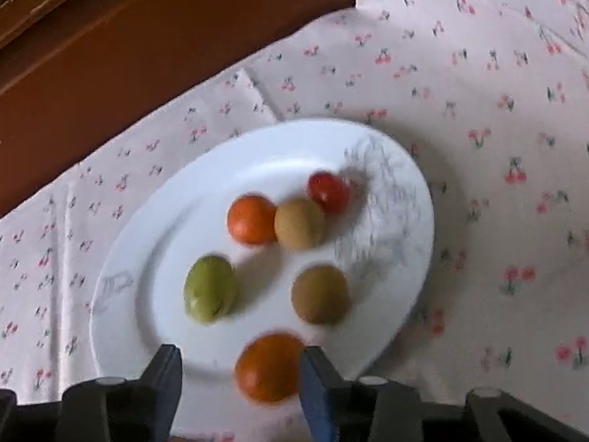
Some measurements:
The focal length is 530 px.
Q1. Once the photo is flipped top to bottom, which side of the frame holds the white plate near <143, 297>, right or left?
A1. left

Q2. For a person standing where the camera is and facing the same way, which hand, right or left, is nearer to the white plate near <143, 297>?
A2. left

